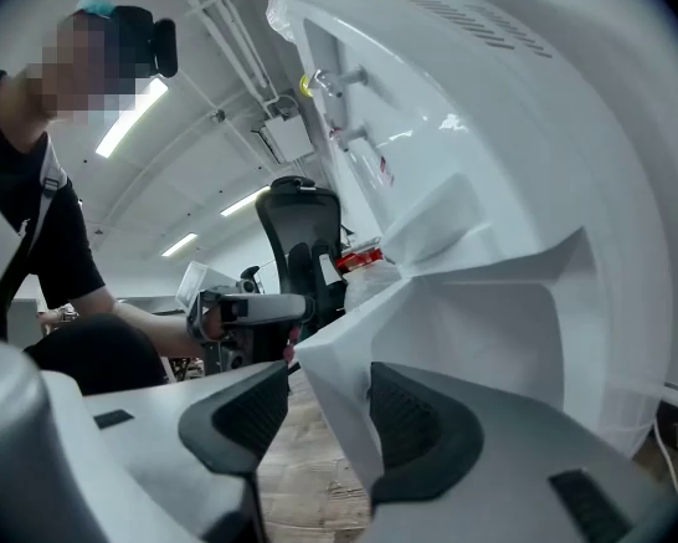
Range to the spot at pixel <352, 148>? Report lengths in centimeters. About 34.1 centimeters.
Tell me the distance from the viewpoint to the spot at pixel <374, 184>. Report lengths in centimeters. About 33.0 centimeters.
I want to know how far the spot at pixel <330, 106> is from the camera. Report lengths in centimeters. About 27.7 centimeters.
More than 730 centimeters between the camera and the spot at pixel <188, 224>? No.
The spot at pixel <443, 241> or the spot at pixel <302, 236>, farther from camera? The spot at pixel <302, 236>.
Straight-line distance, the spot at pixel <206, 122> to the spot at pixel <302, 236>? Report lengths in centimeters. About 297.3 centimeters.
From the camera, how far is the spot at pixel <206, 122>? Report lengths in centimeters. About 203.4 centimeters.
